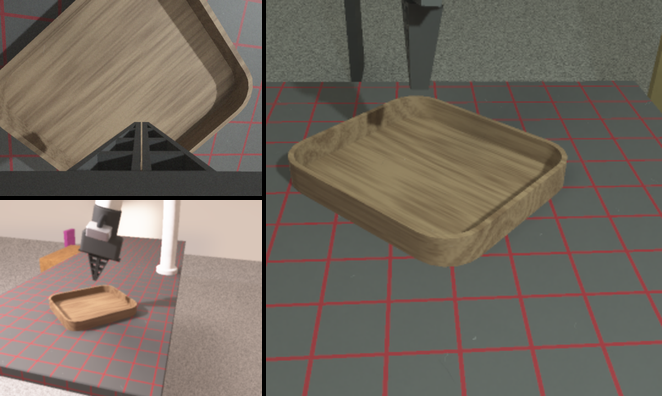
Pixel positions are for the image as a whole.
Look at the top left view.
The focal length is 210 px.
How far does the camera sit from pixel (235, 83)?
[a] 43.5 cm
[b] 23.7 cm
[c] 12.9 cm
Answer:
[b]
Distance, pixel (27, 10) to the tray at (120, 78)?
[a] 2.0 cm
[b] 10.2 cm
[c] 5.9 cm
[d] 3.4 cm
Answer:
[b]
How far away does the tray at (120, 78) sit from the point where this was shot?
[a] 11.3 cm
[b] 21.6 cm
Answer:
[b]
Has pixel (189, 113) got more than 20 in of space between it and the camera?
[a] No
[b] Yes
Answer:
[a]
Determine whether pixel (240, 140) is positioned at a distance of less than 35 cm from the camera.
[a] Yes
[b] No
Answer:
[a]
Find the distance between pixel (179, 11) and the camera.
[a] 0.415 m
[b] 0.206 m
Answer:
[b]
